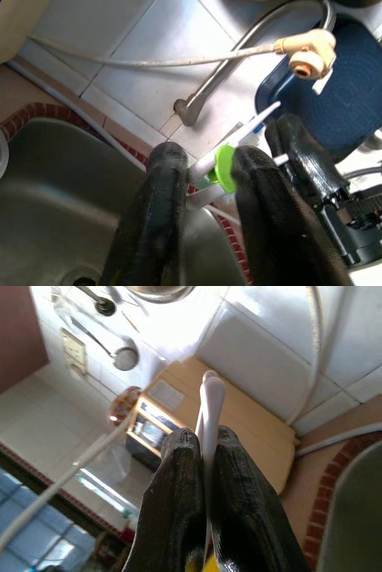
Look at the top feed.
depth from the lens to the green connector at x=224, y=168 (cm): 11.5
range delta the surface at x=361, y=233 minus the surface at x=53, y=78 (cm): -27.0
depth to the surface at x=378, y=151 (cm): 70.6
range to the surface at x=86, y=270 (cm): 37.9
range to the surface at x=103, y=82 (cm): 44.9
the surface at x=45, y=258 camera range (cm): 34.6
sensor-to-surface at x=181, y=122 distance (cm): 52.7
